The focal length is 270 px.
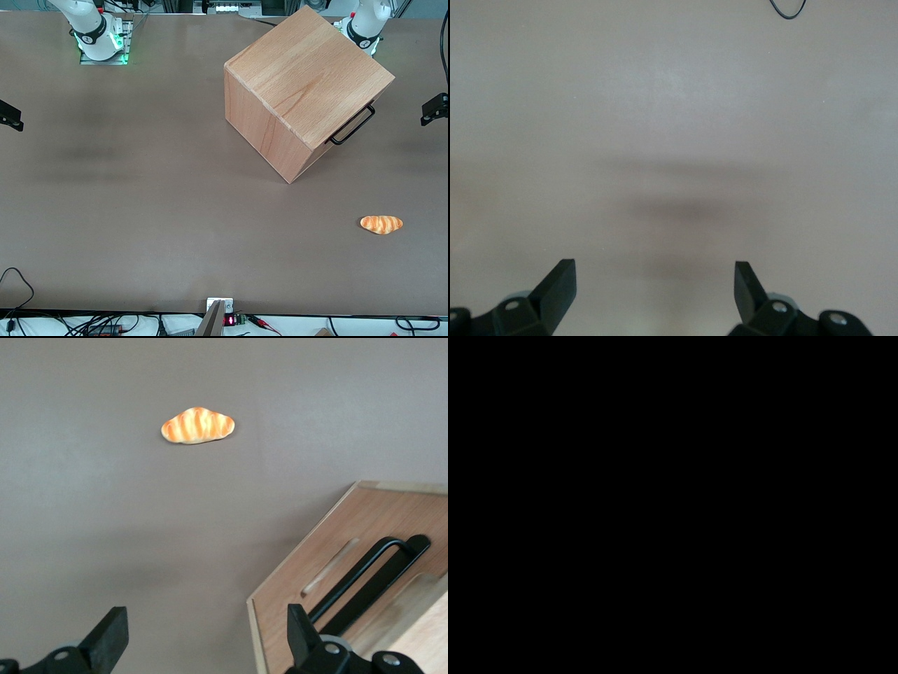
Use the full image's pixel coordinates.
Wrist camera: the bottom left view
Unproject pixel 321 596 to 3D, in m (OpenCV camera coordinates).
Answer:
(0.131, 0.119, 0.371)

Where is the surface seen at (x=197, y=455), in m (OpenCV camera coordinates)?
(-0.055, -0.105, 0.529)

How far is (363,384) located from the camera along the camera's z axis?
515 mm

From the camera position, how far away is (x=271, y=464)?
21.01 inches

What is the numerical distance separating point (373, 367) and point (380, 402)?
0.218ft

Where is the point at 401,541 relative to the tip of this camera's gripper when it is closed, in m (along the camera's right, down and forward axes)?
(0.201, -0.018, 0.127)

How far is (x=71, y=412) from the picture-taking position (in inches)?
20.27

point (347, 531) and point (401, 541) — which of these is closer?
point (401, 541)

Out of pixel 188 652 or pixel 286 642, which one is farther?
pixel 188 652

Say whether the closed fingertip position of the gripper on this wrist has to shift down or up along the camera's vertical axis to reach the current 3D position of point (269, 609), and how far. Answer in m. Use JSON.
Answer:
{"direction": "down", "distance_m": 0.116}

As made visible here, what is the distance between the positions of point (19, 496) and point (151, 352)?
1.252 ft

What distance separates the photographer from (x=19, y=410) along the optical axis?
20.22 inches

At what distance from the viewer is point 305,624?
122 millimetres

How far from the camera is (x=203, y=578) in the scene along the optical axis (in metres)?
0.563

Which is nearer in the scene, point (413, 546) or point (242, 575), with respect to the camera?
point (413, 546)

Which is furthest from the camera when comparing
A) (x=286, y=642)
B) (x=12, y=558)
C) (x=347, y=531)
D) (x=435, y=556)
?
(x=12, y=558)

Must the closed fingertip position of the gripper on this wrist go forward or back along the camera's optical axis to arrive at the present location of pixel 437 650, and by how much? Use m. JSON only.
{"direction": "forward", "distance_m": 0.076}

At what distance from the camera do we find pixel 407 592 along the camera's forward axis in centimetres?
26.6

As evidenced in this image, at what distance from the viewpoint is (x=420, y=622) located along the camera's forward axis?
236 mm

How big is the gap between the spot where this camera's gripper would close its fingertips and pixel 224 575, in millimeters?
407

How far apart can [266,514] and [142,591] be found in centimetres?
30.3

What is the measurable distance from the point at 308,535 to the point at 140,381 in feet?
1.447

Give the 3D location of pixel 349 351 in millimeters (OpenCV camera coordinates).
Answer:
(231, -298, 507)

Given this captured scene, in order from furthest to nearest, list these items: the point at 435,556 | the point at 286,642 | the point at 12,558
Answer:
1. the point at 12,558
2. the point at 286,642
3. the point at 435,556

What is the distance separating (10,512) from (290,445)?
1.881ft

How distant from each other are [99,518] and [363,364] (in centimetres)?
59.3

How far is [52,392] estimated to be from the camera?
51.0cm
